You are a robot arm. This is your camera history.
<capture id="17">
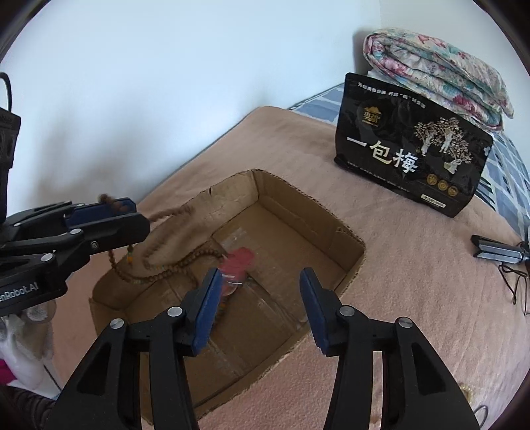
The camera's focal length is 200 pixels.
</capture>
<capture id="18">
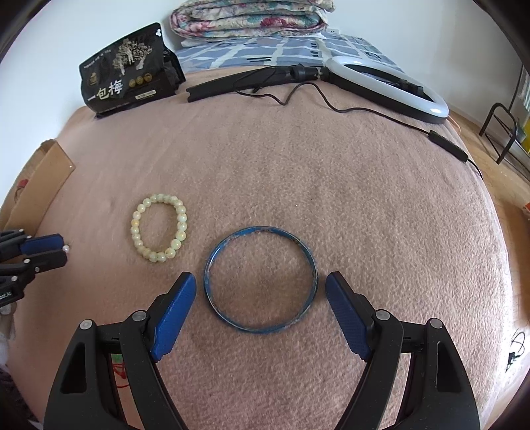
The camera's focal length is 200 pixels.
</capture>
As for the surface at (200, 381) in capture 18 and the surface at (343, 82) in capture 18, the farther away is the surface at (343, 82) in capture 18.
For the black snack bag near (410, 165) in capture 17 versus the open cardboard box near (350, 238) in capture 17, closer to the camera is the open cardboard box.
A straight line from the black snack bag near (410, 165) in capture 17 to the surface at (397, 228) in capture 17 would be 91 mm long.
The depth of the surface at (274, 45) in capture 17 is 360 mm.
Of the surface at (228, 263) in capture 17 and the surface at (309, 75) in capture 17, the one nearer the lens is the surface at (228, 263) in capture 17.
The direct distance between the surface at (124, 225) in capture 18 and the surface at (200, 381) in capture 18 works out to 139 mm.
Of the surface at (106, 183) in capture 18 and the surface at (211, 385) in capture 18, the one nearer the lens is the surface at (211, 385) in capture 18.
